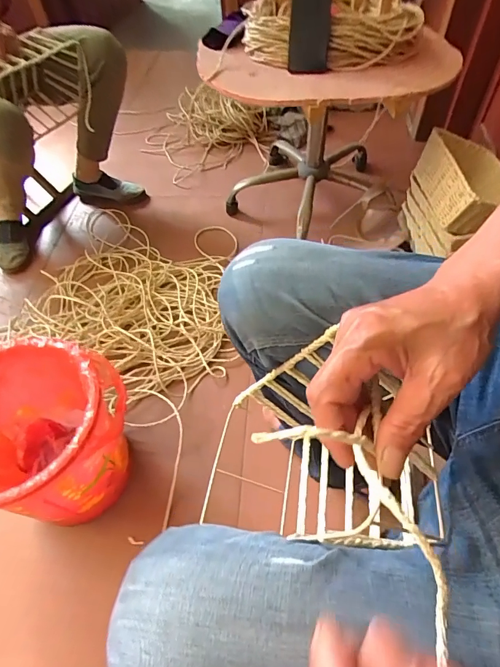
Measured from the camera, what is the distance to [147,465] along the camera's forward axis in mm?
761

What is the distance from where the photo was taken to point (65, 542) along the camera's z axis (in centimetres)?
65.8

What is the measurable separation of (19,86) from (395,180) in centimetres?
110.7

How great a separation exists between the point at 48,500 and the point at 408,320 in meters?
0.550

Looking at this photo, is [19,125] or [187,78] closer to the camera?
[19,125]

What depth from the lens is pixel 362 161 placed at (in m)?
1.245

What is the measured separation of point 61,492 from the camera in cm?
56.2

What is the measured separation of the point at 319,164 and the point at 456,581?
104.4cm

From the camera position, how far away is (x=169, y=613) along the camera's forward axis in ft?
0.741

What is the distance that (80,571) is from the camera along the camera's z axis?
64.6 cm

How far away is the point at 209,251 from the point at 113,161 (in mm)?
505

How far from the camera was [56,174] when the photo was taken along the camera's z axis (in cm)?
140.1

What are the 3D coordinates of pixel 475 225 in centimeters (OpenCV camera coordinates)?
(45.5, -21.9, 80.2)

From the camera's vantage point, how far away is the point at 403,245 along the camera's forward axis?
97.7 centimetres

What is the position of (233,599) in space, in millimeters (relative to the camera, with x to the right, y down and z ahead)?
(-10, 153, 227)

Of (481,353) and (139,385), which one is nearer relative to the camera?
(481,353)

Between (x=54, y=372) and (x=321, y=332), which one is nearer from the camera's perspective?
(x=321, y=332)

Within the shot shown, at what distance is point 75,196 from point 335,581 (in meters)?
1.264

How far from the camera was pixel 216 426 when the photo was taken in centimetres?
78.4

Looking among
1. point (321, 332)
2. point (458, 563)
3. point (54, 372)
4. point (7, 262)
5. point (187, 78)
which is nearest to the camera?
point (458, 563)

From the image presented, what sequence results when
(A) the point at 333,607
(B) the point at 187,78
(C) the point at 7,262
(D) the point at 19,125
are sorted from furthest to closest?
(B) the point at 187,78
(C) the point at 7,262
(D) the point at 19,125
(A) the point at 333,607

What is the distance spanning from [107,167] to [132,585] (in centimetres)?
125.9

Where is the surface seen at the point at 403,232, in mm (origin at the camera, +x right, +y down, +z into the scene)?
(389, -255, 1003)
